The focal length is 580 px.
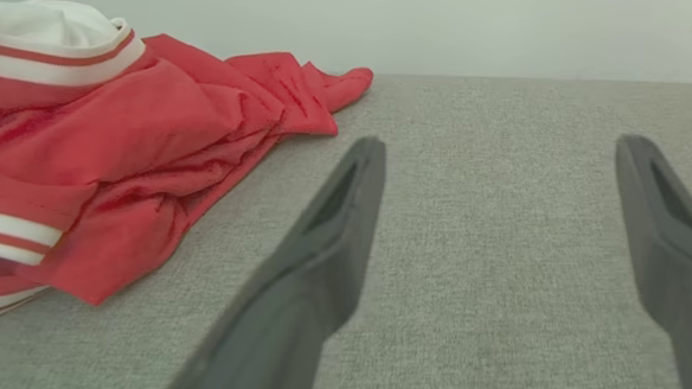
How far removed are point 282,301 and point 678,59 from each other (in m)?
0.620

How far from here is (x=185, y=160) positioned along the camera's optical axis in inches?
11.95

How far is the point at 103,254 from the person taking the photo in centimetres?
26.2

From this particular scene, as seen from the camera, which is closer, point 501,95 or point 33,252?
point 33,252

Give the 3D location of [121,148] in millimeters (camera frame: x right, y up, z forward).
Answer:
(-91, 20, 267)

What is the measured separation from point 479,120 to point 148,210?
0.652 feet

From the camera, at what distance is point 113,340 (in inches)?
10.09

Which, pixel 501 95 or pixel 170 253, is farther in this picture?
pixel 501 95

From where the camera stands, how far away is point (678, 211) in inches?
3.31

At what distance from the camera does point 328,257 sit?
8.6cm

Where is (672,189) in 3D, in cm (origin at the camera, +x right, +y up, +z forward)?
(5.3, 0.0, 8.6)

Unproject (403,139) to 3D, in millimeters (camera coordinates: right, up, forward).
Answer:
(35, 33, 352)

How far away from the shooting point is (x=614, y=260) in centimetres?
24.9

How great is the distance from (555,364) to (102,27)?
0.269 metres

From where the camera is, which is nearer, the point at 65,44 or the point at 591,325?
the point at 591,325

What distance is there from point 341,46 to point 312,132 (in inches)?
11.30

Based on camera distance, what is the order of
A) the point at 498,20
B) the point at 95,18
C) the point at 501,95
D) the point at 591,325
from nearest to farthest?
1. the point at 591,325
2. the point at 95,18
3. the point at 501,95
4. the point at 498,20

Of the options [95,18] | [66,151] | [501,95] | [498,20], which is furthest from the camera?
[498,20]

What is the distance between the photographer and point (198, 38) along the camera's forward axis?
64.1 centimetres

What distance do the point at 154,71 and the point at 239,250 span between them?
101 millimetres

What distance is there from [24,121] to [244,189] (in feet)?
0.336

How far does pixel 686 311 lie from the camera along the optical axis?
74 millimetres

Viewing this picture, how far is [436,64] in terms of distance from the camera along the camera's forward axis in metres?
0.610
